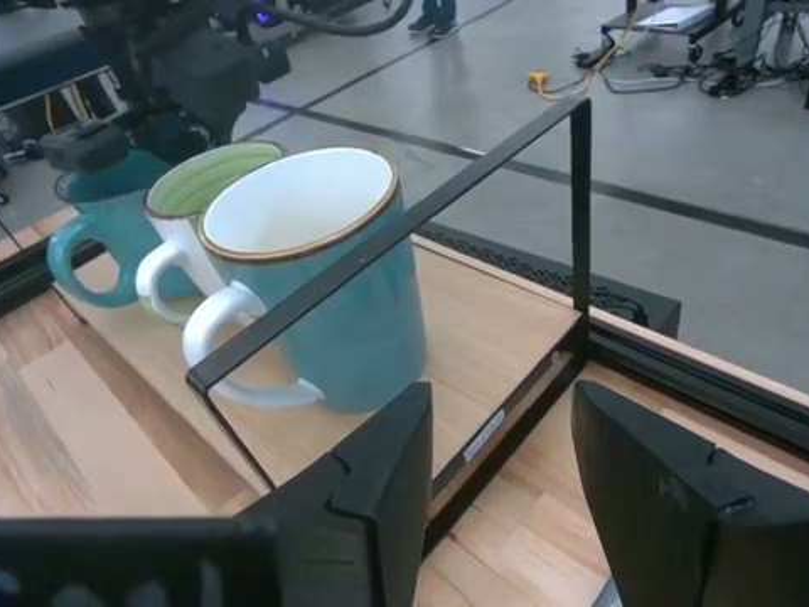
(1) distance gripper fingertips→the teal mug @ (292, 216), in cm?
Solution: 19.0
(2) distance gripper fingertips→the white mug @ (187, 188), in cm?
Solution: 29.6
